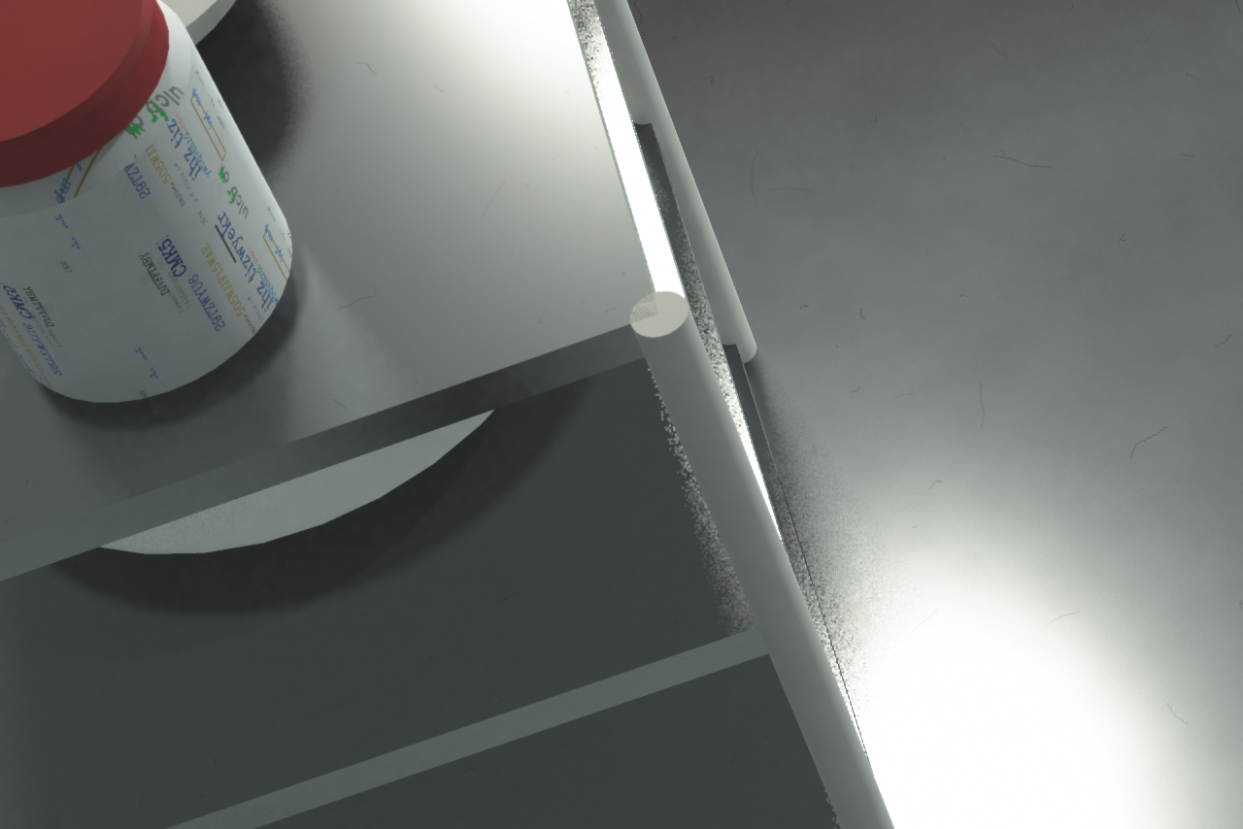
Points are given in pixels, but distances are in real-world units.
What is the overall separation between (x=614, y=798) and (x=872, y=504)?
0.275 metres

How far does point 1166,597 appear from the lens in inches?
48.77

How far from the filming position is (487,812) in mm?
1077

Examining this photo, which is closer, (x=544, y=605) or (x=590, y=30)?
(x=544, y=605)

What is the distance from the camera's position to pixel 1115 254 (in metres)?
1.353

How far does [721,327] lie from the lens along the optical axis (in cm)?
135.3

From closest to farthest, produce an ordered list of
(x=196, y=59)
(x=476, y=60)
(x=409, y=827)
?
(x=196, y=59)
(x=476, y=60)
(x=409, y=827)

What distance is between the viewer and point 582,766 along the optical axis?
1.078 metres

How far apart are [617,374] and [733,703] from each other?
0.140 m

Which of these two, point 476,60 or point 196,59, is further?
point 476,60

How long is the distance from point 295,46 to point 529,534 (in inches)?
6.34

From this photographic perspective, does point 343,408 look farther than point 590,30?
No

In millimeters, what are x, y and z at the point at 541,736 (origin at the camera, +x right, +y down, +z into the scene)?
(-27, 108, 1091)

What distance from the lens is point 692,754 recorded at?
1069 mm

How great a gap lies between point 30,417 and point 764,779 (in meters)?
0.305

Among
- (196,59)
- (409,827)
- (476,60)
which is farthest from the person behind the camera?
(409,827)

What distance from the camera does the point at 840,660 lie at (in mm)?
1262

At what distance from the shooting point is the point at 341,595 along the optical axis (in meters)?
0.973

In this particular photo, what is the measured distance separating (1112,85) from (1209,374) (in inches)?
6.75

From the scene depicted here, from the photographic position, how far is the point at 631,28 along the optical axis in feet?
4.024

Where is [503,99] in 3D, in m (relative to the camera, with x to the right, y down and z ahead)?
(-0.032, -0.086, 0.887)

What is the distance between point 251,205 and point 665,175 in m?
0.420

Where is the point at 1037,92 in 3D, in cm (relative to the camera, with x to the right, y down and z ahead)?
(18.2, -14.1, 142.3)
